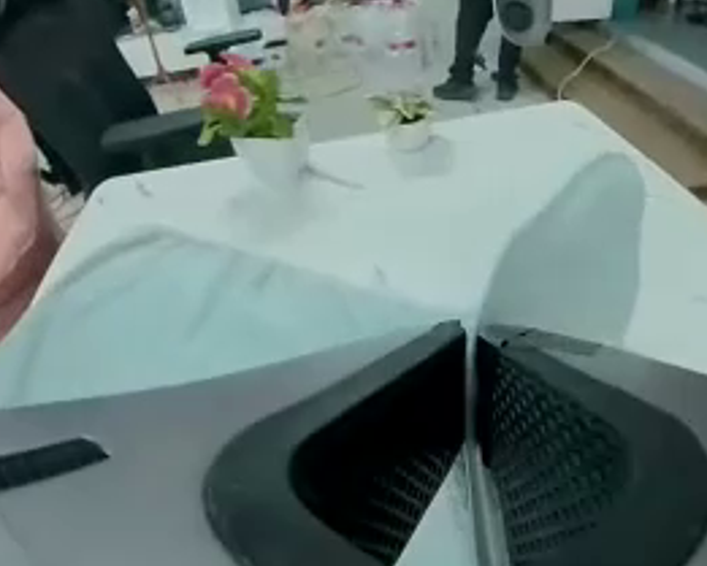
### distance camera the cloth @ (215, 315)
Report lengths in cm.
That's 37.3 centimeters.

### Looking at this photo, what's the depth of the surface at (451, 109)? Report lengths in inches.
It's about 78.6 inches away.

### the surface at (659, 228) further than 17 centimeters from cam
Yes

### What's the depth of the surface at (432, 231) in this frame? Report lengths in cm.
I'd say 39.0 centimeters.

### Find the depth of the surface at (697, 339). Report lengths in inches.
About 9.9 inches from the camera.

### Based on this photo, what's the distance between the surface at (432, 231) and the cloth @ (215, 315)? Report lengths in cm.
It comes to 20.6 centimeters.

